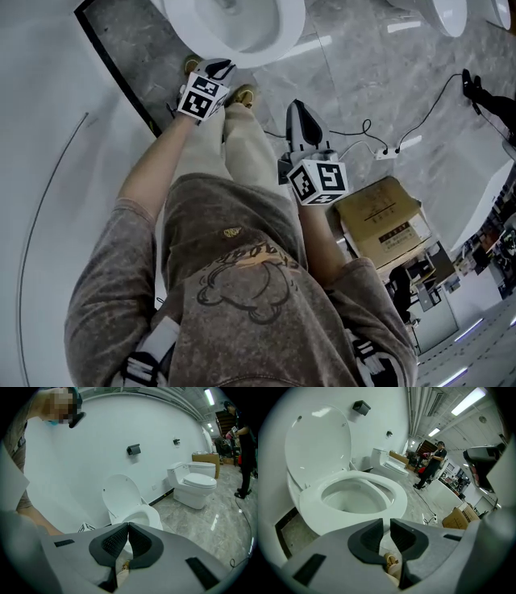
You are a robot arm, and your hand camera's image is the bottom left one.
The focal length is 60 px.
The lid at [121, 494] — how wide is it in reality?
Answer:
~36.4 cm.
